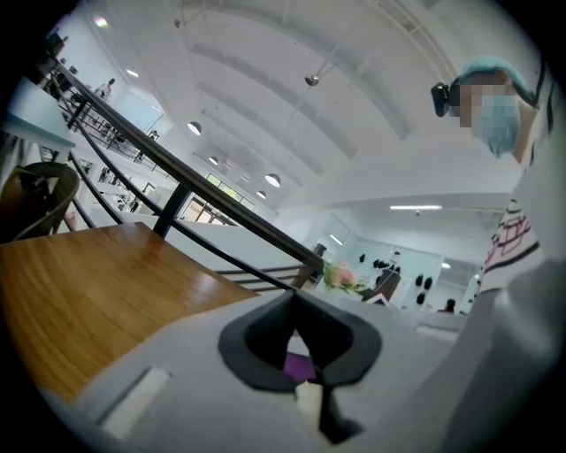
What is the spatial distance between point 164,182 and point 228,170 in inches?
119.30

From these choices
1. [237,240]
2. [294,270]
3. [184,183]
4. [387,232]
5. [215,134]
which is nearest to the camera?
[184,183]

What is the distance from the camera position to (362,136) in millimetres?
2827

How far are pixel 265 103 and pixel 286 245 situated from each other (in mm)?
4676

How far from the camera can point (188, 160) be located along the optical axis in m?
4.887

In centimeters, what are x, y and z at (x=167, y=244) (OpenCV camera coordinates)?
(-58.7, 9.1, 52.7)

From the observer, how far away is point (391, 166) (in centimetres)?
204.9

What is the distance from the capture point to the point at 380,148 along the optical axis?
8.604ft

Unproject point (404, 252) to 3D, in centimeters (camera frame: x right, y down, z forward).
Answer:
(363.7, 81.8, 330.5)

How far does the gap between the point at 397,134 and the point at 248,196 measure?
21.063 feet

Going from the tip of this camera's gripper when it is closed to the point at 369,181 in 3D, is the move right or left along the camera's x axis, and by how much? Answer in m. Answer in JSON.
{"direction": "right", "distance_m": 1.657}

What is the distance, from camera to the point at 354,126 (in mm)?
2699

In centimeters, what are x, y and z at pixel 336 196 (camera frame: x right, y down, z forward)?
(121.8, -72.2, 312.8)

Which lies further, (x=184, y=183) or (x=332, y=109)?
(x=332, y=109)

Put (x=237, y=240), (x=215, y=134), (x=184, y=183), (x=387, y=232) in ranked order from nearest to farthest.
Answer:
(x=184, y=183), (x=237, y=240), (x=387, y=232), (x=215, y=134)

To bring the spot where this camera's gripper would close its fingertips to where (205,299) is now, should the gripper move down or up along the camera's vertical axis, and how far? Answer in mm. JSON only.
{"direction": "down", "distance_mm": 211}

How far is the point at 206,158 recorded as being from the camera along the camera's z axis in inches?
216.41

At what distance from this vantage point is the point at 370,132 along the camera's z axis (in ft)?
8.411

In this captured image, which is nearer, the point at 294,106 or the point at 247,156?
the point at 294,106

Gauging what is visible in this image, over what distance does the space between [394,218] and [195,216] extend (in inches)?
335.77

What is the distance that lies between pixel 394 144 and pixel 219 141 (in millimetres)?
6558

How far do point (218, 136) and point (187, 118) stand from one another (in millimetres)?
1569

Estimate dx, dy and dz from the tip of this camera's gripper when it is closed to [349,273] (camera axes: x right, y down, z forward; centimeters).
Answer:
(27.5, 16.2, 44.1)

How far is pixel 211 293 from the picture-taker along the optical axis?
0.457 m

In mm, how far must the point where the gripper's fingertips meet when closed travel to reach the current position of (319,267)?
690

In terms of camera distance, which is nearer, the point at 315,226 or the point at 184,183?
the point at 184,183

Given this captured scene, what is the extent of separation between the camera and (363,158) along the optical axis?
3.049 metres
